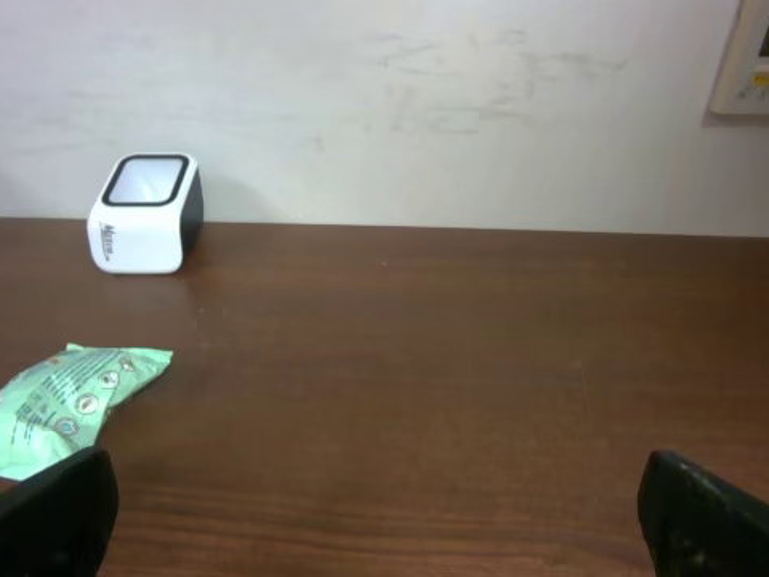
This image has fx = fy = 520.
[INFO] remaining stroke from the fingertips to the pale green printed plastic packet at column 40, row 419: 14.2 cm
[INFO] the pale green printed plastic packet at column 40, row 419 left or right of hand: Left
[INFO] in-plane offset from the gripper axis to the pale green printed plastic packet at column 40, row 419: Left: 17.3 cm / down: 10.3 cm
